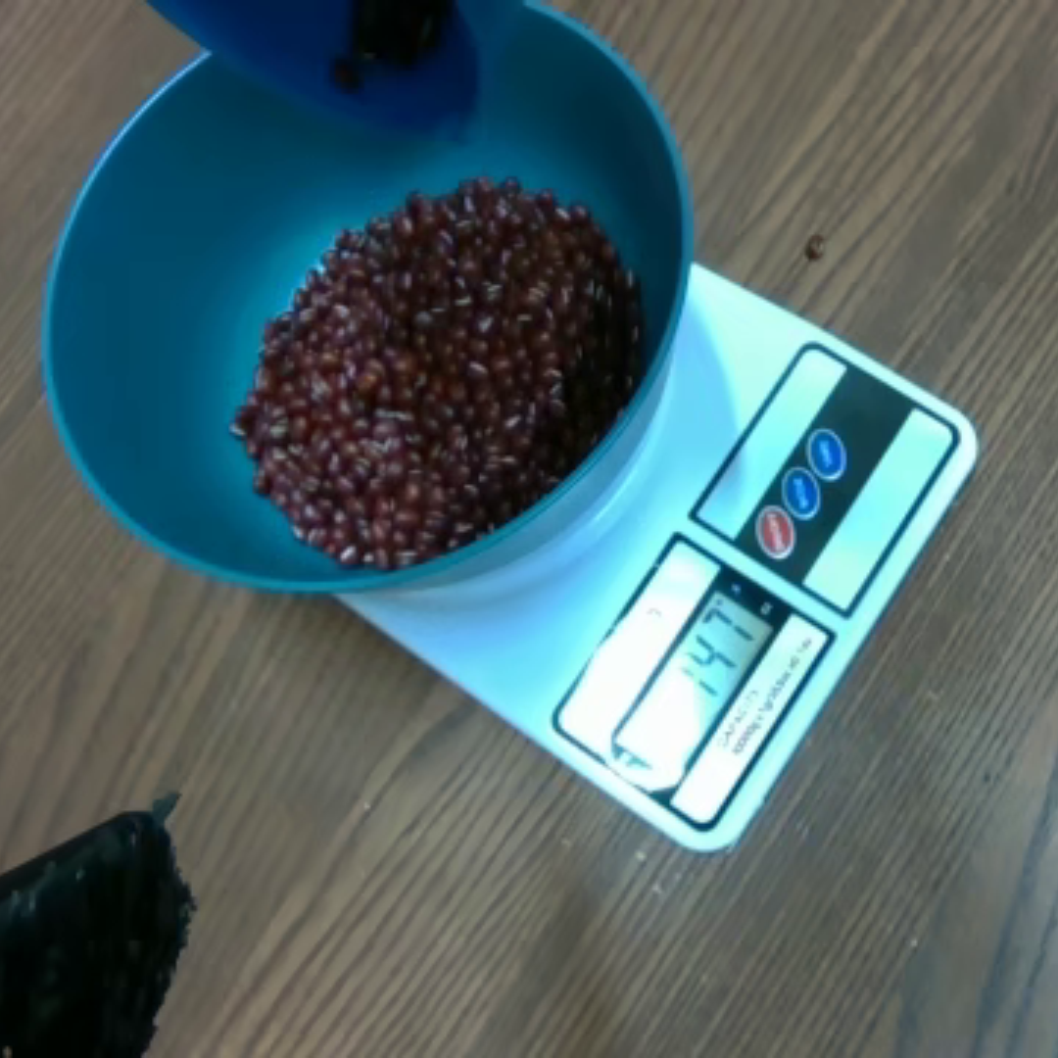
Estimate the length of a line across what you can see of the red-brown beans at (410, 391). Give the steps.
Actual size ≈ 12.3 cm
Opposite edges: (276, 504), (601, 233)
Size in pixels = sqrt((601 - 276)^2 + (504 - 233)^2) = 423 px
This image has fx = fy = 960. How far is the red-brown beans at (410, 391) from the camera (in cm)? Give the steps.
Distance from the camera = focal length * actual size / size in pixels = 960 * 12.3 / 423 = 27.9 cm
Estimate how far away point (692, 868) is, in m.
0.277
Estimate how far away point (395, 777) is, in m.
0.298
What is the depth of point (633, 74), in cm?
23.2
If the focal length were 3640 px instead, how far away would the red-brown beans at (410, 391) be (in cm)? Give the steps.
Distance from the camera = focal length * actual size / size in pixels = 3640 * 12.3 / 423 = 105.8 cm
